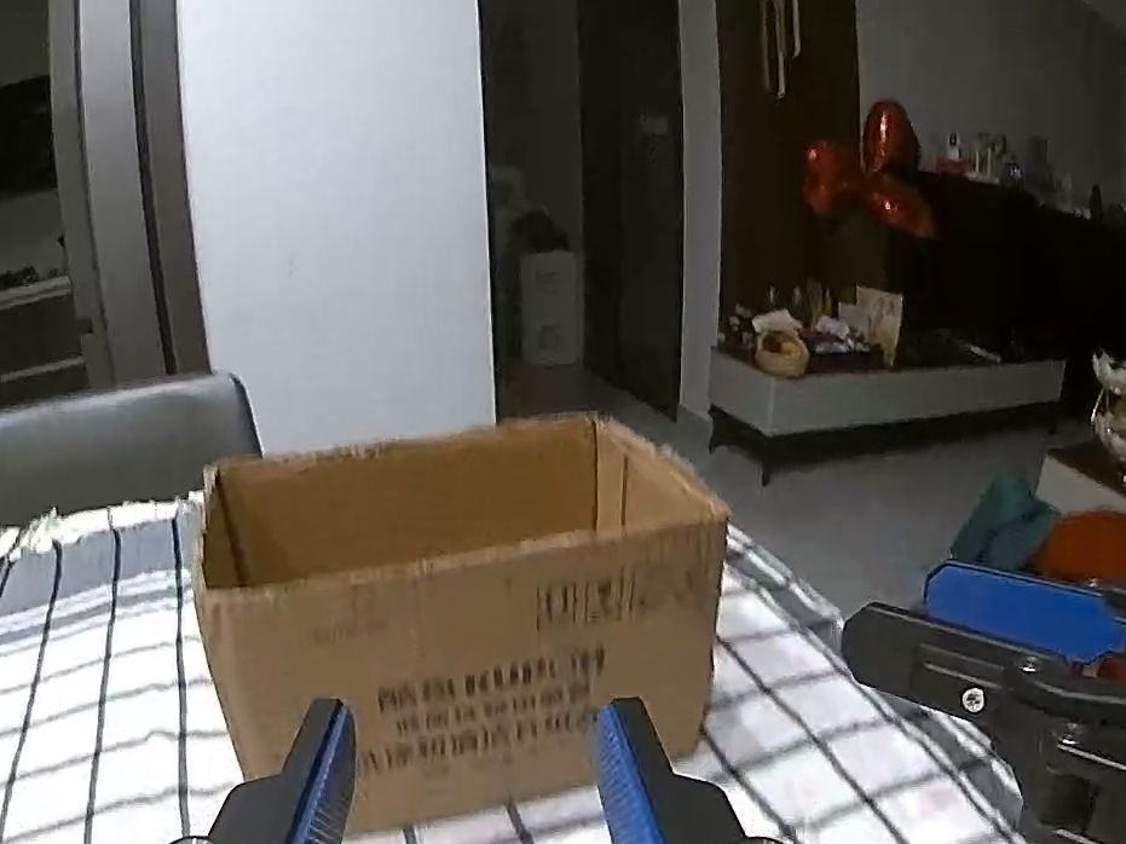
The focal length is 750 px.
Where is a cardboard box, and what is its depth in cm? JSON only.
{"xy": [473, 588], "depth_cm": 29.4}
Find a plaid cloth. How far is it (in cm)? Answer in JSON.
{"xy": [50, 741], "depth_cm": 40.8}
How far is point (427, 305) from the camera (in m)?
1.486
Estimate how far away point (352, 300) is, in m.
1.437
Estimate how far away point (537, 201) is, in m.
3.621
